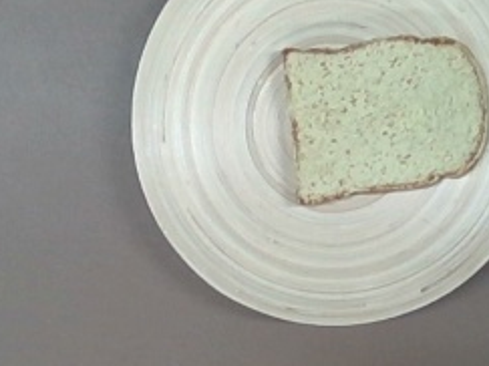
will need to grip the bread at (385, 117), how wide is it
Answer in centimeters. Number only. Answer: 14.0
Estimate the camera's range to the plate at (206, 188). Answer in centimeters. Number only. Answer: 60.6
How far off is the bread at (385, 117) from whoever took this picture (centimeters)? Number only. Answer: 57.6
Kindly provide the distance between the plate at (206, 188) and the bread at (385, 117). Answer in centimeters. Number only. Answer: 14.5
